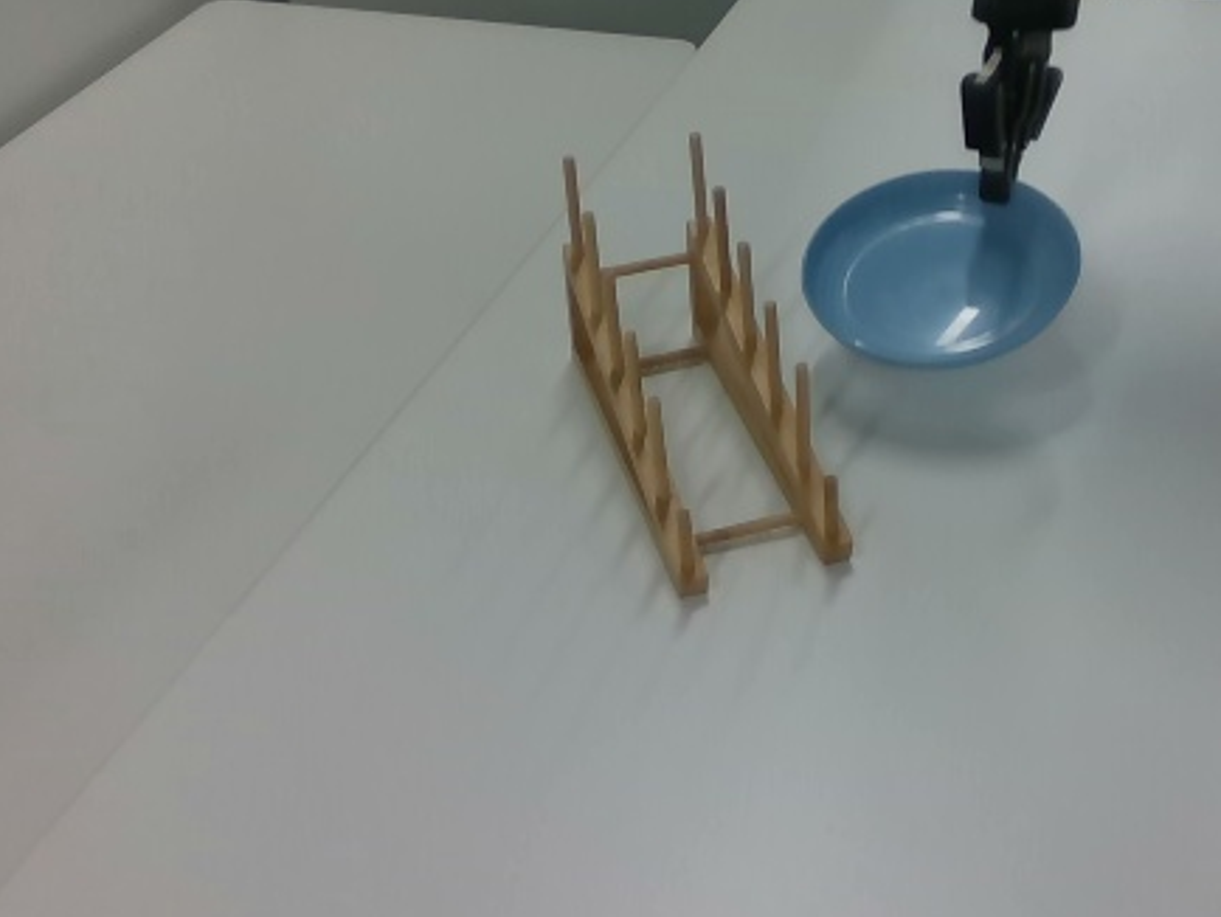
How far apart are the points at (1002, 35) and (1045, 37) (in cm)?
5.9
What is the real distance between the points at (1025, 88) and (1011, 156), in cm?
5.2
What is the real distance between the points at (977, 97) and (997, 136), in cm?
3.5
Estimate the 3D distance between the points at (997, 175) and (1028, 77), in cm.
7.5
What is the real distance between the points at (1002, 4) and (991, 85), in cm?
6.0
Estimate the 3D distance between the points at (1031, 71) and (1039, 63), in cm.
2.6
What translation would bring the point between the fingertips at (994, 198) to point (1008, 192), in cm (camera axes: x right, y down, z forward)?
1.0, -0.4, -0.2
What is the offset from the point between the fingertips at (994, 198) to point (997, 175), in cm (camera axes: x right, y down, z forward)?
-0.3, -1.3, -2.4
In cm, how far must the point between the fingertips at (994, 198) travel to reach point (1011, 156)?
3.8
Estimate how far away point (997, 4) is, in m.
1.210
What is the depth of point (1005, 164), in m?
1.261
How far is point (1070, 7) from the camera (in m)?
1.212
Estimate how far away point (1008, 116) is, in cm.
124.3
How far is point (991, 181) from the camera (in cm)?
126.5
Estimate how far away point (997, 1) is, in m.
1.209
